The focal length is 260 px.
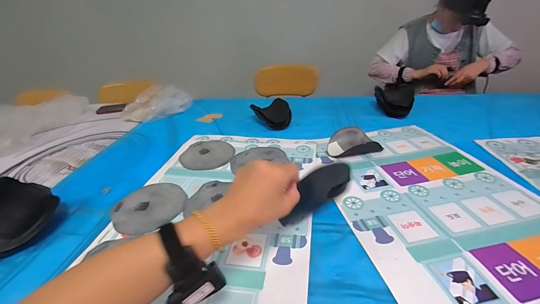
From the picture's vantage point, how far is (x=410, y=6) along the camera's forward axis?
61.53 inches

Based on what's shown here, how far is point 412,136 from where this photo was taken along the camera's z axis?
0.770 metres

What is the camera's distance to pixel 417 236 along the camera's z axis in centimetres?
45.1

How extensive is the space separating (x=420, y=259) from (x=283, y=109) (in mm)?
617

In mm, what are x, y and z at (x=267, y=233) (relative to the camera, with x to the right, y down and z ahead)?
(-5, 150, 476)

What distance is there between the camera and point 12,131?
84.7 cm

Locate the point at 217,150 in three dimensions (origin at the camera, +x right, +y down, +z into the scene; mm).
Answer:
(-153, -4, 755)

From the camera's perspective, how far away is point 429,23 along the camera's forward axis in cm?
129.2

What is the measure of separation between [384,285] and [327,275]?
8.1 cm

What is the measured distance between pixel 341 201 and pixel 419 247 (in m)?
0.156

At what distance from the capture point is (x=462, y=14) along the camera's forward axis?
46.58 inches

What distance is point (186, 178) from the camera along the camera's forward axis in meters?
0.641

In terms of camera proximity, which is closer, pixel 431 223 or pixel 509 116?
pixel 431 223

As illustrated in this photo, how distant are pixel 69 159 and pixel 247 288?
0.720 metres

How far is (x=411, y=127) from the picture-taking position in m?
0.827

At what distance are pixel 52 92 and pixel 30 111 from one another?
1.504ft

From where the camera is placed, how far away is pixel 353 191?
55.9cm

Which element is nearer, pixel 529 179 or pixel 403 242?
pixel 403 242

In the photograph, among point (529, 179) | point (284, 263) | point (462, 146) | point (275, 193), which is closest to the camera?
point (275, 193)

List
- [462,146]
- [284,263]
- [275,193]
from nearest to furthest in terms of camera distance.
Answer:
1. [275,193]
2. [284,263]
3. [462,146]

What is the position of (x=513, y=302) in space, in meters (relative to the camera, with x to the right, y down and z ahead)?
(0.328, 0.203, 0.349)

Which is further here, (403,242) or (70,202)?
(70,202)

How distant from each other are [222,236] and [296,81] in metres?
1.320
